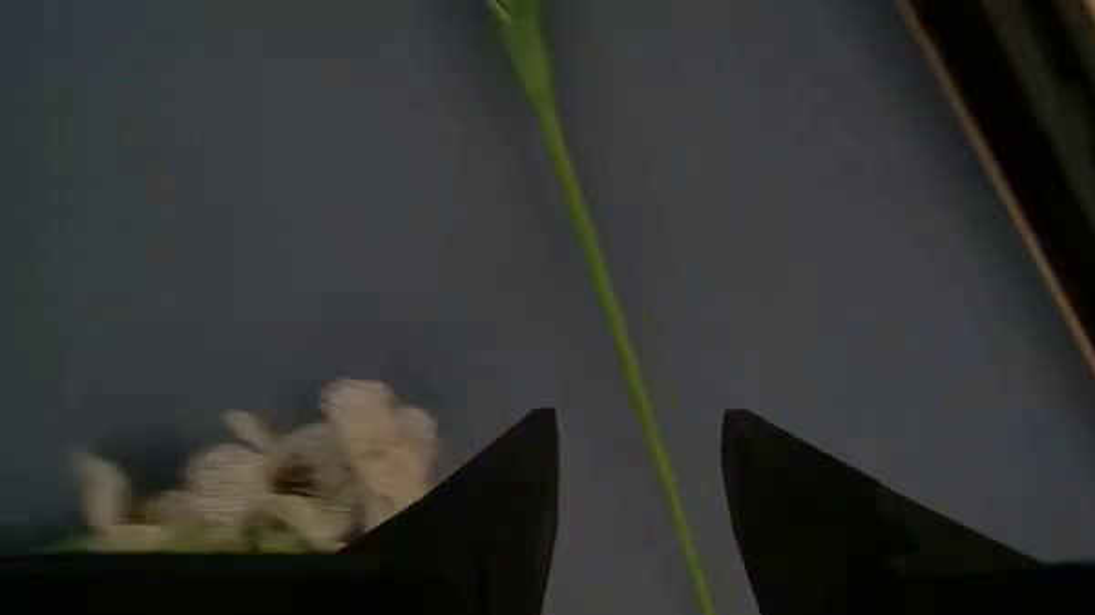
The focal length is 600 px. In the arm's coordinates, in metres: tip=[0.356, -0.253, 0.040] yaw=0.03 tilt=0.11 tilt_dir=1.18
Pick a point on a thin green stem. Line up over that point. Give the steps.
Thin green stem: pixel (608, 302)
Spot straight below the gripper: (624, 366)
Gap right in the image ≈ -0.004 m
Gap up in the image ≈ 0.016 m
Image right, in the arm's axes = (cos(yaw), sin(yaw)) = (cos(0.03), sin(0.03)) = (1.000, 0.030)
Image up, in the arm's axes = (-sin(yaw), cos(yaw)) = (-0.030, 1.000)
Move = gap right × image right + gap up × image up = -0.004 × (1.000, 0.030) + 0.016 × (-0.030, 1.000) = (-0.004, 0.016) m
Goal = tip + move = (0.356, -0.253) + (-0.004, 0.016) = (0.352, -0.237) m
Distance to move = √((-0.004)² + 0.016²) = 0.016 m
Lined up already (within 0.02 m)? 0.016 < 0.02, so yes
